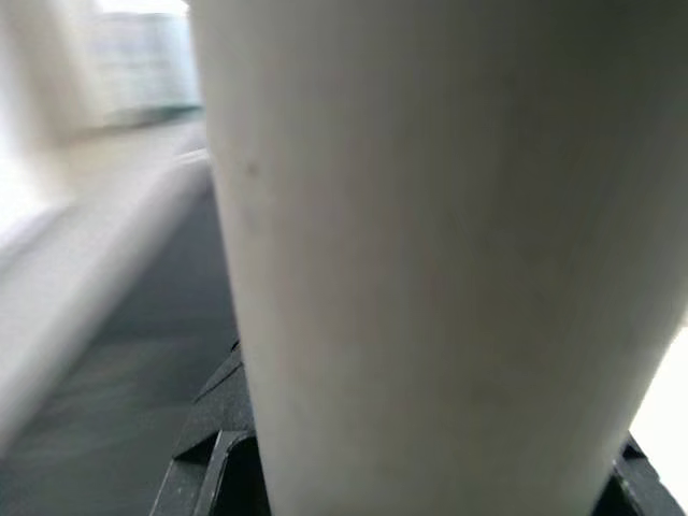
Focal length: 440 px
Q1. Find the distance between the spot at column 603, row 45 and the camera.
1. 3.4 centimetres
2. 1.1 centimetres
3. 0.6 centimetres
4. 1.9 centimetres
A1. 1.

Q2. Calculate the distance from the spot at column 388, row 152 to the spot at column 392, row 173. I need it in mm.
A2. 2 millimetres.

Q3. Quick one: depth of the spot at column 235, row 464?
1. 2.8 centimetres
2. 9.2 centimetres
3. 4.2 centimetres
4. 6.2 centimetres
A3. 4.

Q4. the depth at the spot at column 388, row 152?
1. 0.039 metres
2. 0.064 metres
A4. 1.

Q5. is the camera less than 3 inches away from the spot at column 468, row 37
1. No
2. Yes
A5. 2.

